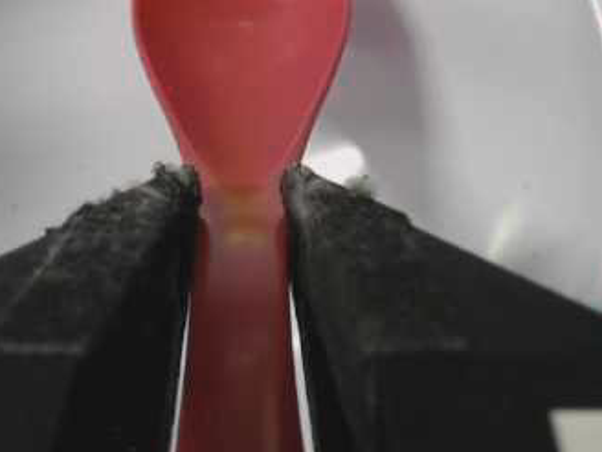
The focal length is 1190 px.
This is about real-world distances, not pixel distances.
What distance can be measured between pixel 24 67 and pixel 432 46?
3.33 inches

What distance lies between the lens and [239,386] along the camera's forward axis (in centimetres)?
14.5

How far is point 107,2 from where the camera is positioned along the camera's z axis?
248mm

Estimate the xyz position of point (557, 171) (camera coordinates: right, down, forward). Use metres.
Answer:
(0.044, -0.009, 0.204)

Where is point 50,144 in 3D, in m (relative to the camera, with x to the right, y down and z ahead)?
(-0.052, -0.017, 0.247)

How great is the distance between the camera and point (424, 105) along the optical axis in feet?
0.78

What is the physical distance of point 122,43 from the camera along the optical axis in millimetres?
249

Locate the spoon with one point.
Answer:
[245, 63]

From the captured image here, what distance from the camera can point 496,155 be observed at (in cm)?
22.1

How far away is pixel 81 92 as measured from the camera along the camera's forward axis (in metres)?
0.25

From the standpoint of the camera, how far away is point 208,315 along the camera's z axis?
153mm

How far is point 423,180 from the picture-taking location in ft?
0.78
